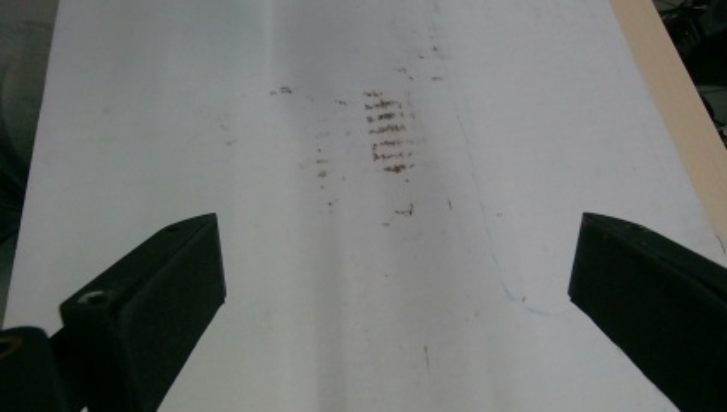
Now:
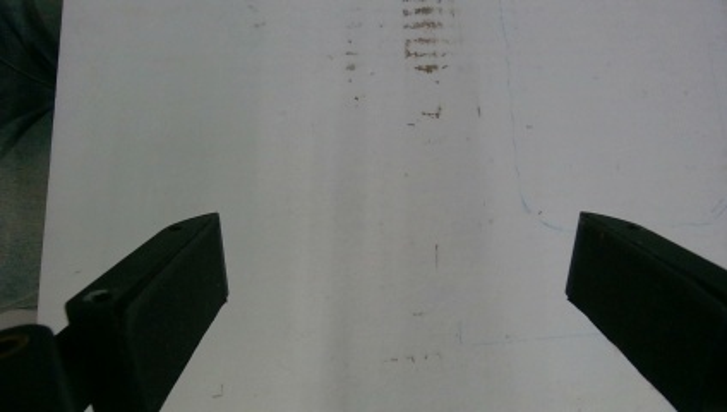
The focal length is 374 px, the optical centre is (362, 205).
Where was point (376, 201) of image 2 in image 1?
[359, 307]
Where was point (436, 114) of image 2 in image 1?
[409, 211]
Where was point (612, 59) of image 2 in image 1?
[564, 144]
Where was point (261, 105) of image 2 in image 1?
[235, 220]
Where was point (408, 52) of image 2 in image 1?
[376, 155]
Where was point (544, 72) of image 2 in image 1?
[505, 162]
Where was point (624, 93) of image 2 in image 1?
[581, 174]
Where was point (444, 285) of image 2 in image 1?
[439, 390]
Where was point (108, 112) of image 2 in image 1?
[76, 242]
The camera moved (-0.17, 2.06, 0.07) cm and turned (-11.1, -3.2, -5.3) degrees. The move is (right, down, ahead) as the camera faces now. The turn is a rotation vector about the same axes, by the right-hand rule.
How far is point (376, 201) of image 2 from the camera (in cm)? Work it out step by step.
Same point in image 1: (359, 307)
Lens distortion: small
Corrected for the turn = (359, 307) rotated by (11.1, 3.2, 5.3) degrees = (374, 233)
Parallax in y = 233 - 201 = 32 px
Pixels from centre = 233 - 205 = 28 px
Depth = (focal length * move down - pixels from centre * move ahead) / parallax = (374 * 2.06 - 28 * 0.07) / 32 = (770.44 - 1.96) / 32 = 768.48 / 32 = 24.0 cm
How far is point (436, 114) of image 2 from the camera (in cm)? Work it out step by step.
Same point in image 1: (409, 211)
Lens distortion: small
Corrected for the turn = (409, 211) rotated by (11.1, 3.2, 5.3) degrees = (434, 143)
Parallax in y = 143 - 114 = 29 px
Pixels from centre = 143 - 205 = -62 px
Depth = (focal length * move down - pixels from centre * move ahead) / parallax = (374 * 2.06 - (-62) * 0.07) / 29 = (770.44 - (-4.34)) / 29 = 774.78 / 29 = 26.7 cm
